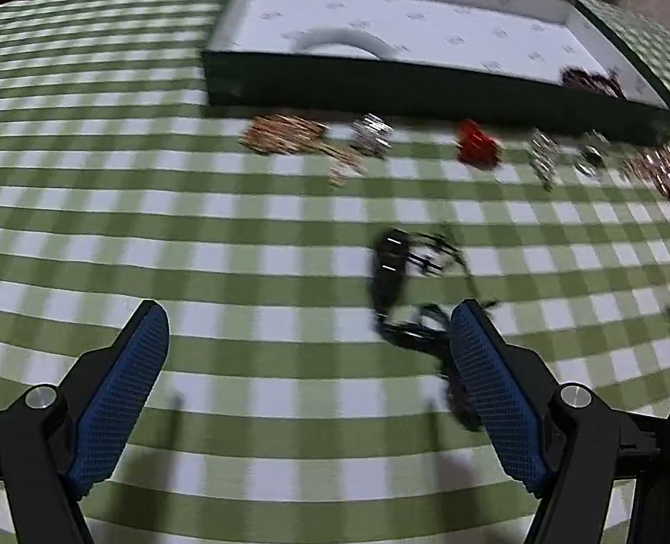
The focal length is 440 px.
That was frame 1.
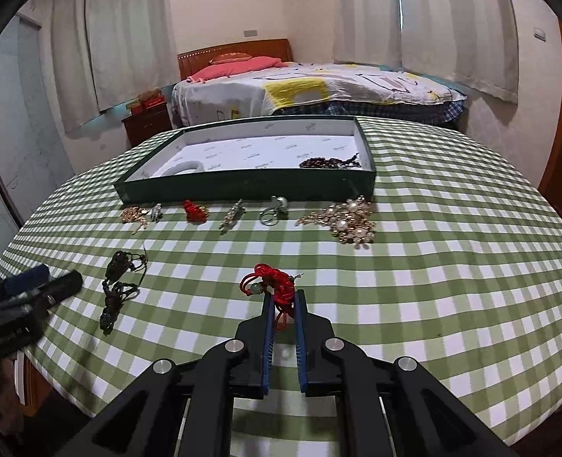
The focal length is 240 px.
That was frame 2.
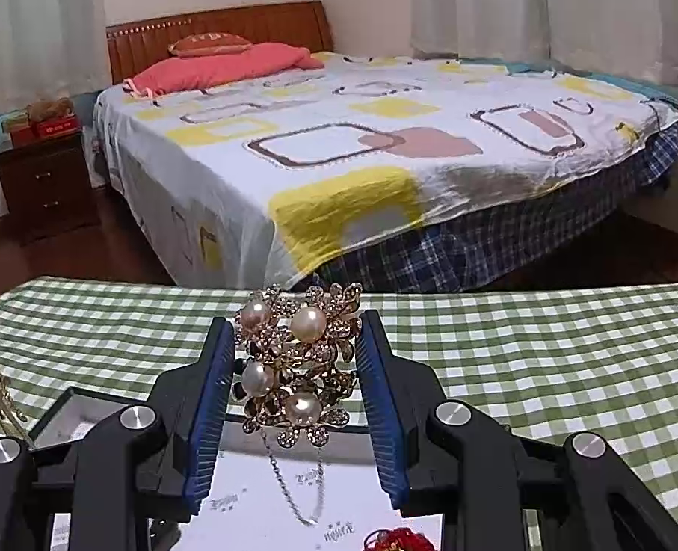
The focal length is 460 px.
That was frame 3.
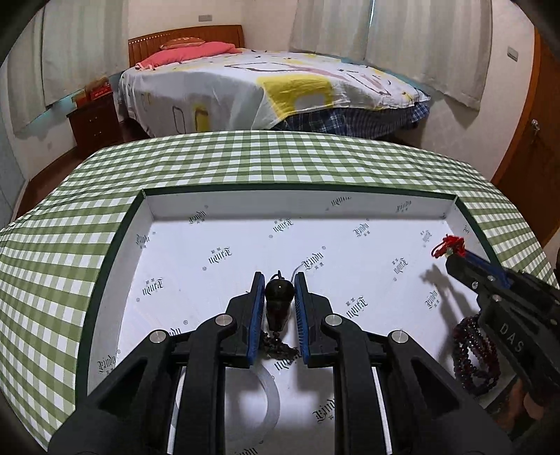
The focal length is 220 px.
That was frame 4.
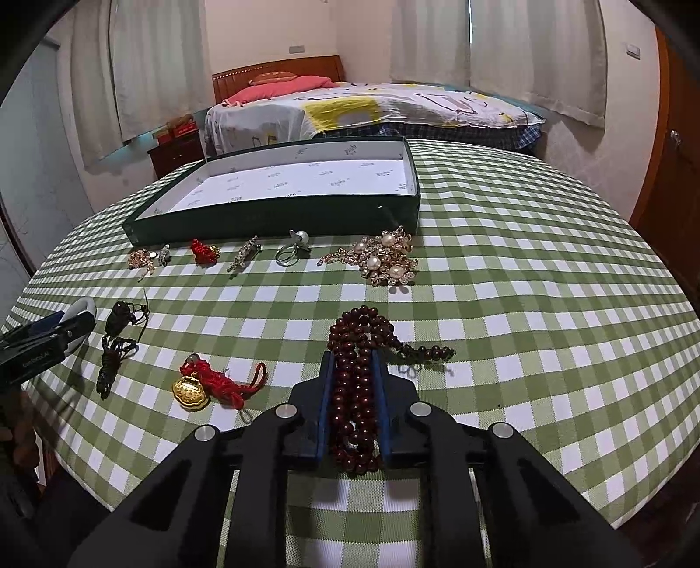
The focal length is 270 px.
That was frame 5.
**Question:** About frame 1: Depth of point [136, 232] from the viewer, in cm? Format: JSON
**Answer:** {"answer_cm": 17.9}

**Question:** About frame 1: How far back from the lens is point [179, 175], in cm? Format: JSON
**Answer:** {"answer_cm": 20.1}

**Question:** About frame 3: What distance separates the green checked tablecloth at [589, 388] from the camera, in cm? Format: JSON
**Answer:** {"answer_cm": 33.6}

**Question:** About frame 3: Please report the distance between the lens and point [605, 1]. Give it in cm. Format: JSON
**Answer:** {"answer_cm": 116.4}

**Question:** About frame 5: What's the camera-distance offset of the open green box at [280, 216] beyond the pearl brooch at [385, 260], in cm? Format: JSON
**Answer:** {"answer_cm": 3.2}

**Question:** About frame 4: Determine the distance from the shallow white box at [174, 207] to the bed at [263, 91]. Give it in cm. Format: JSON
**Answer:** {"answer_cm": 29.0}

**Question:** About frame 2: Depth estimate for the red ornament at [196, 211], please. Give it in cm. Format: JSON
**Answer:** {"answer_cm": 22.5}

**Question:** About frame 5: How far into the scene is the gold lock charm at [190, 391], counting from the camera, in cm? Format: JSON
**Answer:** {"answer_cm": 11.5}

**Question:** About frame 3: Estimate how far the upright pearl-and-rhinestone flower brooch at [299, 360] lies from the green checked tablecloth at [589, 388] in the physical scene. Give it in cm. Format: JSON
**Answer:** {"answer_cm": 31.9}

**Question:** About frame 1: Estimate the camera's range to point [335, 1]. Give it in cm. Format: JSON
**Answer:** {"answer_cm": 33.7}

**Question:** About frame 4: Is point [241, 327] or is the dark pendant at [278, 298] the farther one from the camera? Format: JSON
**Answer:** {"answer": "dark pendant at [278, 298]"}

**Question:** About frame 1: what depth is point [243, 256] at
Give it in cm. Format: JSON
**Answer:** {"answer_cm": 17.8}

